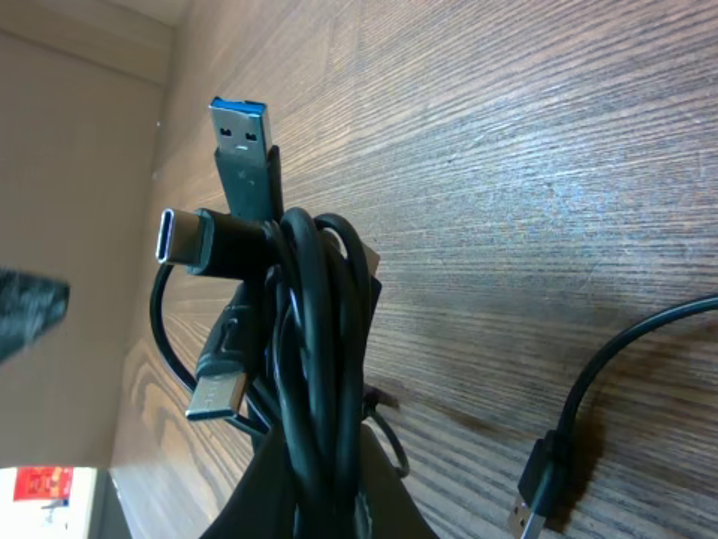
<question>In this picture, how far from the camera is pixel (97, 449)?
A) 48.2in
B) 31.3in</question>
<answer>B) 31.3in</answer>
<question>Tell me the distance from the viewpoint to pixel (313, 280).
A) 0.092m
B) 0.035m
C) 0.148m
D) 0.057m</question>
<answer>A) 0.092m</answer>
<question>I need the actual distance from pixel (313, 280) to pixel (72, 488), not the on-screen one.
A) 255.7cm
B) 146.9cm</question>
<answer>A) 255.7cm</answer>
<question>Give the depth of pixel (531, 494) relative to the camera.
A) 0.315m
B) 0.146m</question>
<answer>B) 0.146m</answer>
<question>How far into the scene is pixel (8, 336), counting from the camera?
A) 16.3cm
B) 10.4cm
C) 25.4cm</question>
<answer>A) 16.3cm</answer>
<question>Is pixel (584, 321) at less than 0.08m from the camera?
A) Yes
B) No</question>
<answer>B) No</answer>
